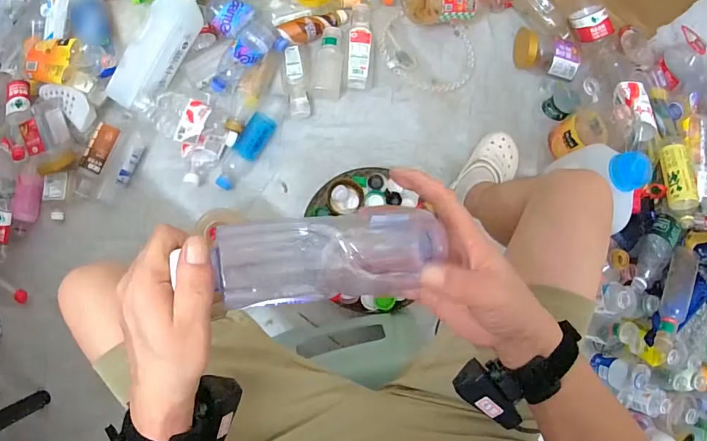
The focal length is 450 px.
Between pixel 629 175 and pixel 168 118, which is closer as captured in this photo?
pixel 629 175

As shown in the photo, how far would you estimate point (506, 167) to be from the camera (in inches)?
35.22

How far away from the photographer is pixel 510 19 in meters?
0.959

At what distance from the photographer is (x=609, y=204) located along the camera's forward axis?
1.541 feet

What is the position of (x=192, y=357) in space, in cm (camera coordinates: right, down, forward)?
(-10.0, 8.4, 25.7)

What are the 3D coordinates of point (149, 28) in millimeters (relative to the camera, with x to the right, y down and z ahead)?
(-394, -410, 788)

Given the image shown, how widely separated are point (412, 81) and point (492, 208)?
405 mm

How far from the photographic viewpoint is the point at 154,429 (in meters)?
0.255

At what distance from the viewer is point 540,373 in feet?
1.020

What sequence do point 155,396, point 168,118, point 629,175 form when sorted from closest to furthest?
1. point 155,396
2. point 629,175
3. point 168,118

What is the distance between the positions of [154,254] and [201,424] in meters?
0.133

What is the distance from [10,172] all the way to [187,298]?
2.759ft

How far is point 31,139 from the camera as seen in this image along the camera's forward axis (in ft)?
2.413

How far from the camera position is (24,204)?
0.780 meters

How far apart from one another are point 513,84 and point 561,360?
803mm

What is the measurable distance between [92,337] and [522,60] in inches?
37.85

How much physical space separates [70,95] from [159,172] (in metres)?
0.266

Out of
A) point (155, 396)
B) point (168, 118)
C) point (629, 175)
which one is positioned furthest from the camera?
point (168, 118)

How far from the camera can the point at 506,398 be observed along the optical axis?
34.0 centimetres

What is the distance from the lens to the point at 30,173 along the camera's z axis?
2.568 ft

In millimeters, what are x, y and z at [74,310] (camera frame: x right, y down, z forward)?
(-295, 89, 402)
